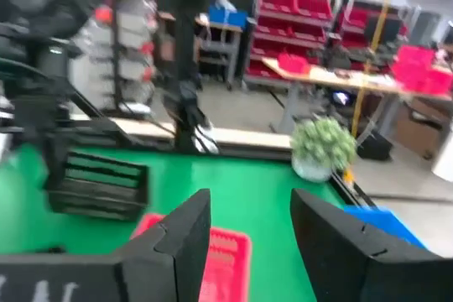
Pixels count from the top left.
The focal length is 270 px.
The black basket at pixel 97,188 — how far ahead of the fingertips along the approach axis?
[A] 14.1 centimeters [B] 30.0 centimeters [C] 6.7 centimeters
[B] 30.0 centimeters

what's the forward distance to the red basket at pixel 226,277 from the fingertips along the gripper's pointing direction
[A] 14.0 centimeters [B] 39.1 centimeters [C] 19.7 centimeters [D] 27.8 centimeters
[C] 19.7 centimeters

Does the black basket at pixel 97,188 lie on the left-hand or right-hand side of the gripper?
[A] left [B] right
[A] left

